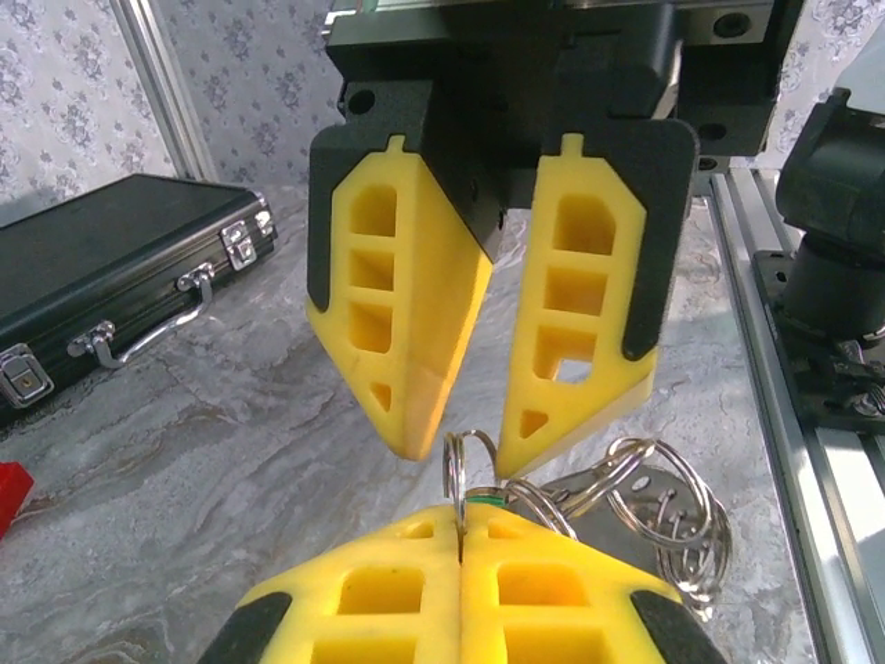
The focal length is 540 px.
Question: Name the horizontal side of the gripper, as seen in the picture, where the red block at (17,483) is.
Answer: left

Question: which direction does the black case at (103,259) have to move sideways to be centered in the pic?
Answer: right

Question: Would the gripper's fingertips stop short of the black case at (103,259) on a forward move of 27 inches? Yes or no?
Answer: no

